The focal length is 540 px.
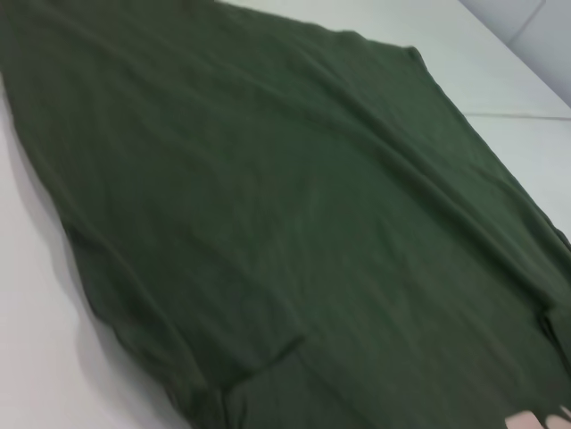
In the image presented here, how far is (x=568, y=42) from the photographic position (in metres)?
0.900

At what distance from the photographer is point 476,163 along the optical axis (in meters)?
0.579

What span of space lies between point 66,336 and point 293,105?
311 millimetres

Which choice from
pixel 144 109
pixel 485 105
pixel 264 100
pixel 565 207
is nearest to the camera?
pixel 144 109

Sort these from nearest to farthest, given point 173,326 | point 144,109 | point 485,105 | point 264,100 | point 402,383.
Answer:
point 173,326
point 402,383
point 144,109
point 264,100
point 485,105

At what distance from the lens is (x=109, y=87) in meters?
0.407

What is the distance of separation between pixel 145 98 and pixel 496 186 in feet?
1.185

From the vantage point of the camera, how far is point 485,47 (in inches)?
35.58

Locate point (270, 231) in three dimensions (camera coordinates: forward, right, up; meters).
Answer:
(0.375, -0.006, -0.009)

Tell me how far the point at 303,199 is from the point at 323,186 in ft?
0.103

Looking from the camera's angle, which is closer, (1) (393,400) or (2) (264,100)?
(1) (393,400)

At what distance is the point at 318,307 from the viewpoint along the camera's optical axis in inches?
13.64

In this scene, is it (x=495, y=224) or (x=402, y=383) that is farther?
(x=495, y=224)

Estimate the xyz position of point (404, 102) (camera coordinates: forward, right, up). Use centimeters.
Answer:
(62.1, 14.2, 13.2)

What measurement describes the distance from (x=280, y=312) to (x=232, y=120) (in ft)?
0.612

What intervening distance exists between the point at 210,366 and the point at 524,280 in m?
0.297

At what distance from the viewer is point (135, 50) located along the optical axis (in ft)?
1.483

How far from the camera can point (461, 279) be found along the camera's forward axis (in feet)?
1.423

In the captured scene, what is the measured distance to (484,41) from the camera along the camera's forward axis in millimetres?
925

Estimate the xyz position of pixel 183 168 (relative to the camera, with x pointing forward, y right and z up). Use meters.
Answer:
(0.382, -0.068, 0.035)

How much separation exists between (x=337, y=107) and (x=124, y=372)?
35.5 cm

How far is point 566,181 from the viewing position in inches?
26.27
